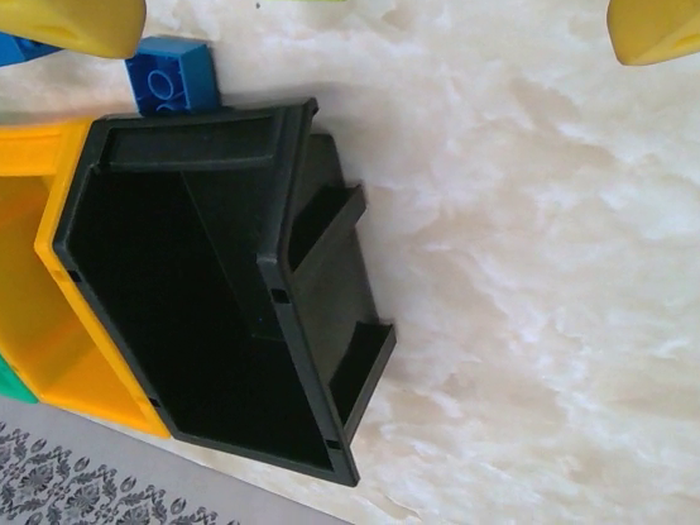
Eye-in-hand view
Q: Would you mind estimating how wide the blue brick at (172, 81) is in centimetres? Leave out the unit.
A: 3.9
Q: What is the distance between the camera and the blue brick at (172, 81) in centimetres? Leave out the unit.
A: 22.2
